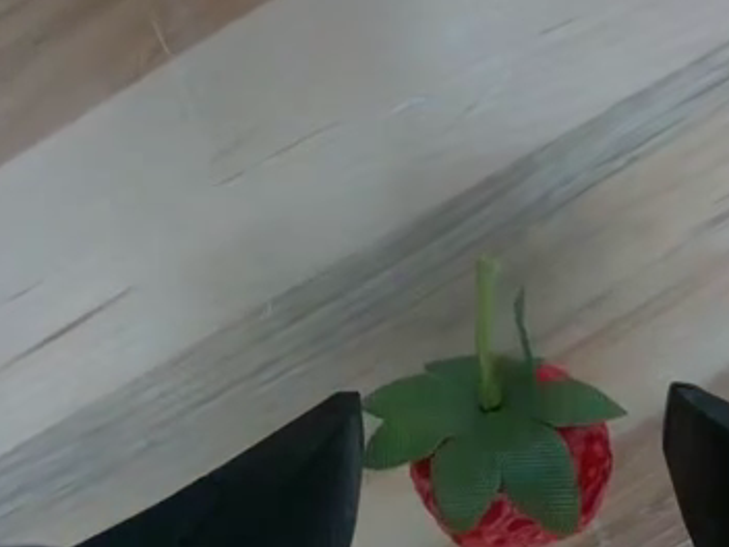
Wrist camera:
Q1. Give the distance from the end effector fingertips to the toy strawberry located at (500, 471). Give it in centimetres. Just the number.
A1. 0.9

